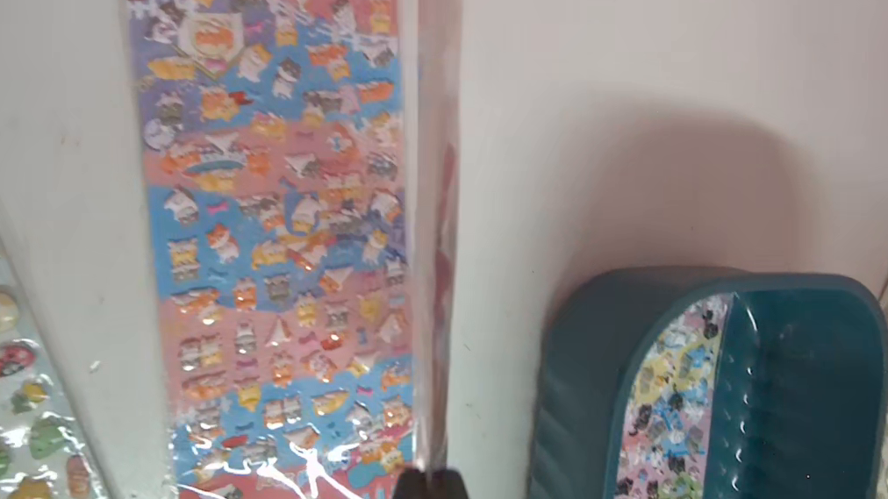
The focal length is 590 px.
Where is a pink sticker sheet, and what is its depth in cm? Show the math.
Pixel: (263, 3)
Endpoints: (152, 236), (404, 210)
Size in pixels = √((404 - 152)² + (236 - 210)²) = 253 px
Real size ≈ 9.4 cm
Depth = focal length × real size / size in pixels = 590 × 9.4 / 253 = 21.9 cm
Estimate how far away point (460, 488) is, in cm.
8.9
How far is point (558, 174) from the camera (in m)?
0.269
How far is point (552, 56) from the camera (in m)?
0.262
